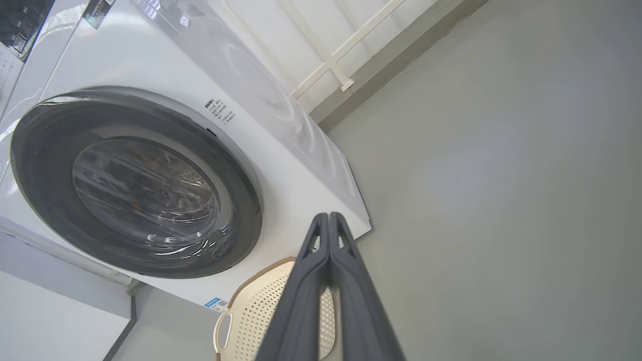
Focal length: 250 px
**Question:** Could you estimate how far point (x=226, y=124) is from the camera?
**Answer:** about 41.6 cm

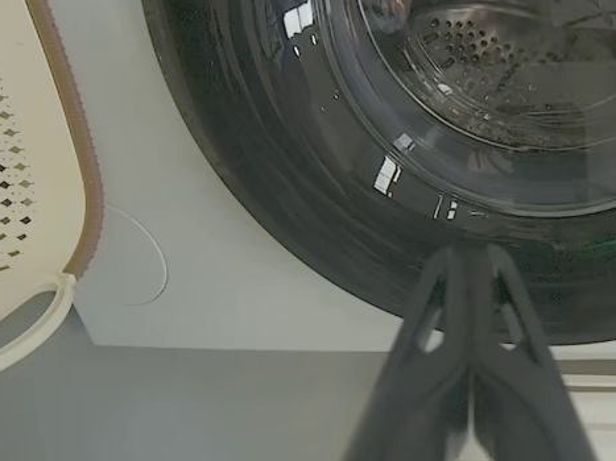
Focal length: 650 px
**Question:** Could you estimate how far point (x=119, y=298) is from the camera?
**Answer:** about 59.7 cm

